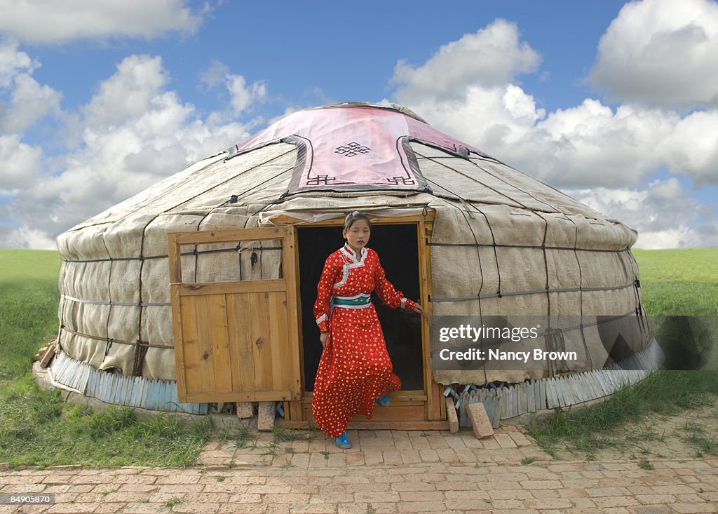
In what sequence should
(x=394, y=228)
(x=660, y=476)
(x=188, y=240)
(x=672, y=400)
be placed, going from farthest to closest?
1. (x=394, y=228)
2. (x=672, y=400)
3. (x=188, y=240)
4. (x=660, y=476)

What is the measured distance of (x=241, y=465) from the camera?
337 centimetres

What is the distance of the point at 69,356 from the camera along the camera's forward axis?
5098 mm

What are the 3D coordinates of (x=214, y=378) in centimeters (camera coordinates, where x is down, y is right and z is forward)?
(85, -101, 386)

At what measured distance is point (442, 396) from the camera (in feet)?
13.0

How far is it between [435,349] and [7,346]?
228 inches

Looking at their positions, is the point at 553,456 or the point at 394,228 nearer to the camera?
the point at 553,456

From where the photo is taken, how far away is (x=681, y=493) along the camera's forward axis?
9.80 ft

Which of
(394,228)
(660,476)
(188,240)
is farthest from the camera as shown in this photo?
(394,228)

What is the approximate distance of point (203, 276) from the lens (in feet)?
13.4

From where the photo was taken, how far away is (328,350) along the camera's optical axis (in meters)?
3.60

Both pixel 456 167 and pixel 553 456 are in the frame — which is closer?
pixel 553 456

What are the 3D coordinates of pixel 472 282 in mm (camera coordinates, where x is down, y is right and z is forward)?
(185, 829, 4012)

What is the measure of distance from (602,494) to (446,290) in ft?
5.19

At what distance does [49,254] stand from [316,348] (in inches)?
937

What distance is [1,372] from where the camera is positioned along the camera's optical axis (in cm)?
592

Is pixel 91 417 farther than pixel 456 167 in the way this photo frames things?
No

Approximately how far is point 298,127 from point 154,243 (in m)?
2.07

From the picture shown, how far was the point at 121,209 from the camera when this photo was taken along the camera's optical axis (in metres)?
5.09

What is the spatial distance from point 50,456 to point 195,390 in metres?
0.99

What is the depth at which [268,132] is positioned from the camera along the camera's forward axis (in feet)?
19.2

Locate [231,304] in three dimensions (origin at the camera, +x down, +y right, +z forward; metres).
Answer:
(0.33, -0.88, 3.80)

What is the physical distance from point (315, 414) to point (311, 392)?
46cm
